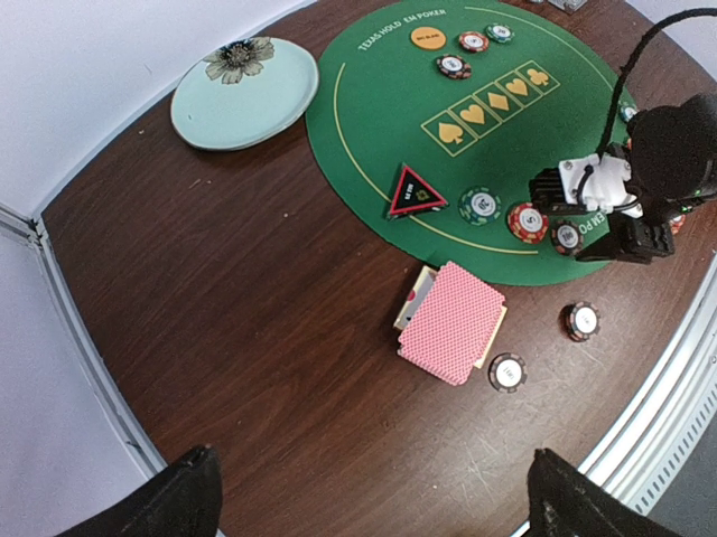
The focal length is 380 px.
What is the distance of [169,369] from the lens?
35.4cm

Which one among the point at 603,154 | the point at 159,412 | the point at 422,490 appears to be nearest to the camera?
the point at 603,154

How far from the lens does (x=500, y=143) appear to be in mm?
410

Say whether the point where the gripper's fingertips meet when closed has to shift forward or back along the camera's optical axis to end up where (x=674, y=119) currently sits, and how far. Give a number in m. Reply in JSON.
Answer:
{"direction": "forward", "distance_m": 0.064}

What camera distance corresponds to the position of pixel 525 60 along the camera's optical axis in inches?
17.62

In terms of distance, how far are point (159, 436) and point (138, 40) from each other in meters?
0.50

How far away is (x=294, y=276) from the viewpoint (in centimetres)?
37.6

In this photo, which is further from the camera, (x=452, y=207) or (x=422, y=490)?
(x=452, y=207)

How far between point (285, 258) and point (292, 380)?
0.12 meters

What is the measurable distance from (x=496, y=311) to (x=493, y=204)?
0.398ft

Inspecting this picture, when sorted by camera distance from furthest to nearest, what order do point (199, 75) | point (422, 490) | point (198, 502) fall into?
point (199, 75) → point (422, 490) → point (198, 502)

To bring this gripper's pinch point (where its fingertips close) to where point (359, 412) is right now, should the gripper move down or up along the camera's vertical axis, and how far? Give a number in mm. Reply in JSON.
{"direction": "down", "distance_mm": 73}

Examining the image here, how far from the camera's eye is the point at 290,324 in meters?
0.36

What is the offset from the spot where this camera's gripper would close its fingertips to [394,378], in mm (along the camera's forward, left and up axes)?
(257, -24, -41)

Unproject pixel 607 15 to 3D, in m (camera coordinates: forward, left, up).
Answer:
(0.494, -0.456, 0.504)

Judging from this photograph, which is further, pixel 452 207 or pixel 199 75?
pixel 199 75

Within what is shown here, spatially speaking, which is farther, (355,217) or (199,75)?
(199,75)

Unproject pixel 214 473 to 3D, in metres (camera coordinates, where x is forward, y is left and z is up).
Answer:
(0.092, 0.044, -0.055)

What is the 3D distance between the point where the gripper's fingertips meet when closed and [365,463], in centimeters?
26.7

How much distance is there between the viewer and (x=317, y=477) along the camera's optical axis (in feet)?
1.07

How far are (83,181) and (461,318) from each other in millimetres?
524

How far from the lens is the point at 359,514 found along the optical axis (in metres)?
0.32

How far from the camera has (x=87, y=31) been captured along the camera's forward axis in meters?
0.31

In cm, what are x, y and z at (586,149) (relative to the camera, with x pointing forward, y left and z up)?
(40.9, -28.0, 16.7)

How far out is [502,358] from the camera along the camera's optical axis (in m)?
0.35

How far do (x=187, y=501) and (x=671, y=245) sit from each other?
386mm

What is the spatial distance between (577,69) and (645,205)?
33.0cm
